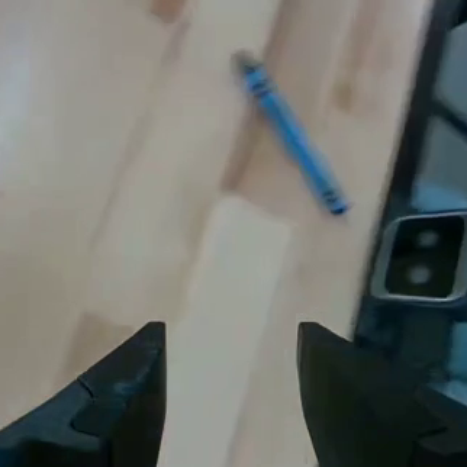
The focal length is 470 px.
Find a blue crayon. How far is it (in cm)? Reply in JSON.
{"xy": [305, 154], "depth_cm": 22.9}
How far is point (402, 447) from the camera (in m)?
0.062
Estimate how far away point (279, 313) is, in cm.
22.0
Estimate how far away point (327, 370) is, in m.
0.085
